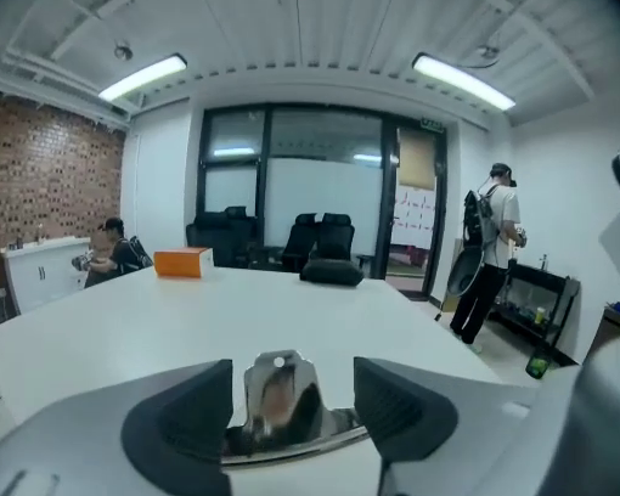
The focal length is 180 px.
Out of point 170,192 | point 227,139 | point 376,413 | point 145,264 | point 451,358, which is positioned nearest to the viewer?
point 376,413

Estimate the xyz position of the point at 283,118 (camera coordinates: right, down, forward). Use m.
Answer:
(-0.331, -1.785, 2.271)

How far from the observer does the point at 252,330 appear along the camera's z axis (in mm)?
247

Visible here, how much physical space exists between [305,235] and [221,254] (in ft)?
3.224

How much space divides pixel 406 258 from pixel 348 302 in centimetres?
244.0

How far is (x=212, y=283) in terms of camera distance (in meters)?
0.415

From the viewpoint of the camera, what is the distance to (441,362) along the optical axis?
0.193 meters

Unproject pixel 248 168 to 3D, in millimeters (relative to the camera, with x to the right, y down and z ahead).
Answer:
(-801, -1079, 2308)

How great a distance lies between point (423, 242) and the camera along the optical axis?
7.876ft

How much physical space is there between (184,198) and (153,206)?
0.531 meters

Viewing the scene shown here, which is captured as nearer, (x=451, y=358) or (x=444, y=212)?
(x=451, y=358)

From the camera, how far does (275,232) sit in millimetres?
2388

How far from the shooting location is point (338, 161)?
233.5 cm

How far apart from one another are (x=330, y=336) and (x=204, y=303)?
0.240 meters

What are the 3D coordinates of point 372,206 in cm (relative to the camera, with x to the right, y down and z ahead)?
(82.7, -56.3, 238.4)

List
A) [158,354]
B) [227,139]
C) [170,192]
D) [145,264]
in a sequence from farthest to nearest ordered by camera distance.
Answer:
[227,139], [170,192], [145,264], [158,354]

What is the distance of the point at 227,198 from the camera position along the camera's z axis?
91.95 inches

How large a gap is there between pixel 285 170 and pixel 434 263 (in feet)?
7.984

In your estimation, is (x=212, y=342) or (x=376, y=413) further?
(x=212, y=342)

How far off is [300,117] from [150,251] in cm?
278.4

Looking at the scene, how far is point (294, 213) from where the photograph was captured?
237.4 centimetres

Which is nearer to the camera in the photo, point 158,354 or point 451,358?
point 158,354

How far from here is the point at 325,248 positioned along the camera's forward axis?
2.119 meters
